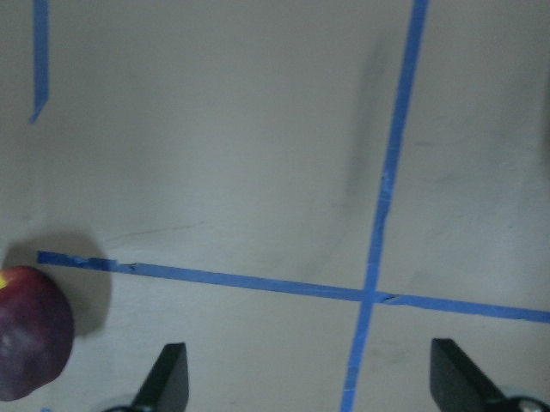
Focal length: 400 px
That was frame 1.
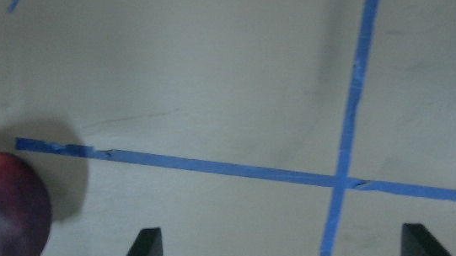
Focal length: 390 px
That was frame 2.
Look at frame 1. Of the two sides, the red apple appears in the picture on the left.
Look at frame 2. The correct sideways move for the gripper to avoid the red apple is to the right.
